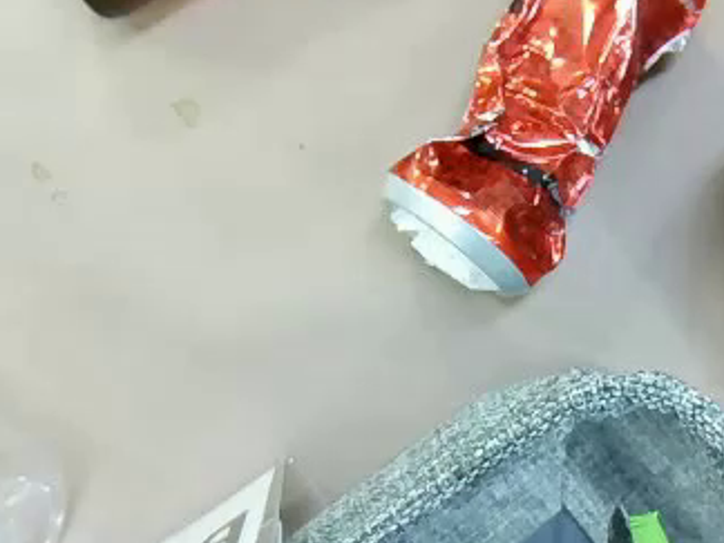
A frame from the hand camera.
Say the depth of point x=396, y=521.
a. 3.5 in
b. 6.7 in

b.

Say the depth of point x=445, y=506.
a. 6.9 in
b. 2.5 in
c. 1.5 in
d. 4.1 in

a.

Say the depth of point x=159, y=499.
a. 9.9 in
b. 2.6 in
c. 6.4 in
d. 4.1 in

a.

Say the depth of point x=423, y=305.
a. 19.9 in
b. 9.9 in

b.

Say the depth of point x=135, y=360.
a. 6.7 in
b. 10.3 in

b.

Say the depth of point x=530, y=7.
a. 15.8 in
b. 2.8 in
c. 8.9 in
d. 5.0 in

c.

